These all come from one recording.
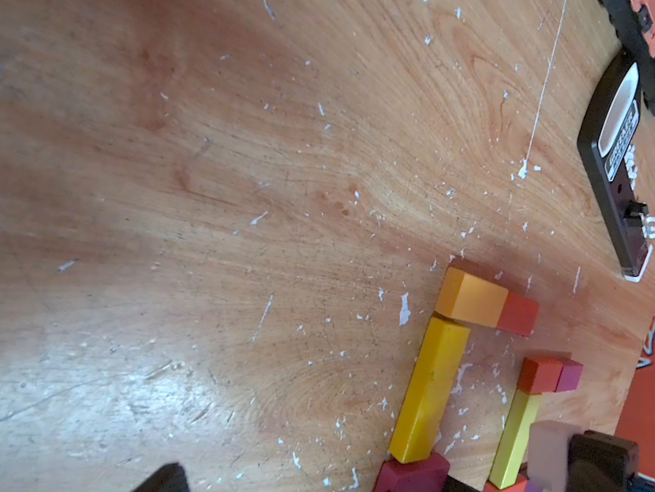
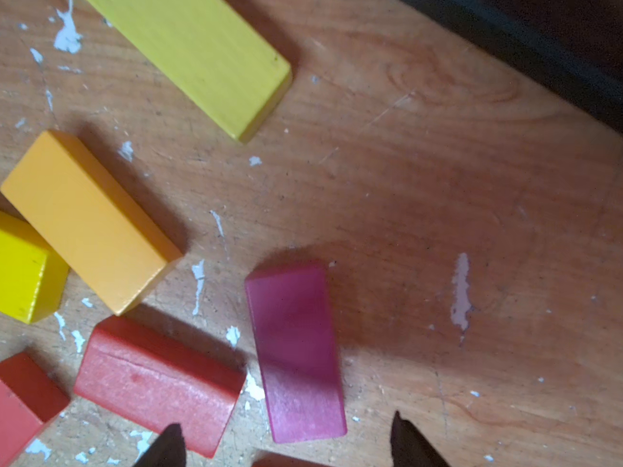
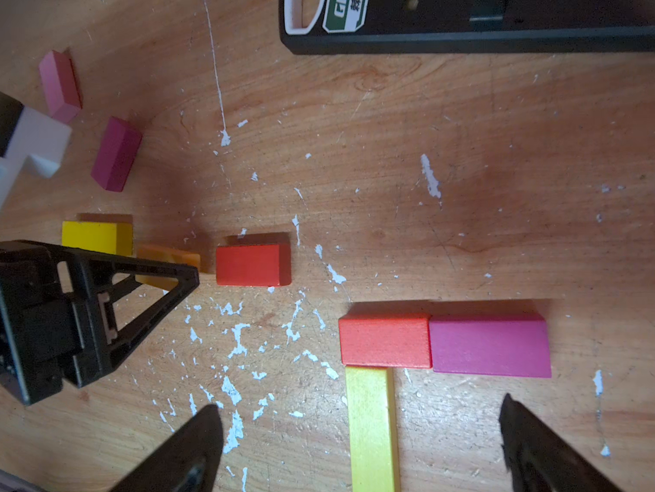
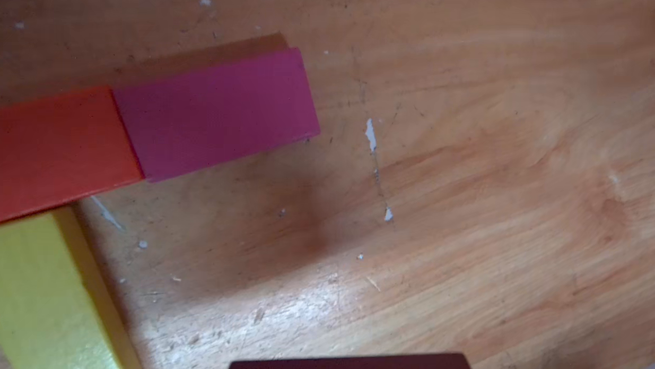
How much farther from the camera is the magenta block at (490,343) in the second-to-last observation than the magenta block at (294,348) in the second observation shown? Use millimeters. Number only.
45
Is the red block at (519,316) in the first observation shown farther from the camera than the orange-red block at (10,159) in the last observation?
Yes.
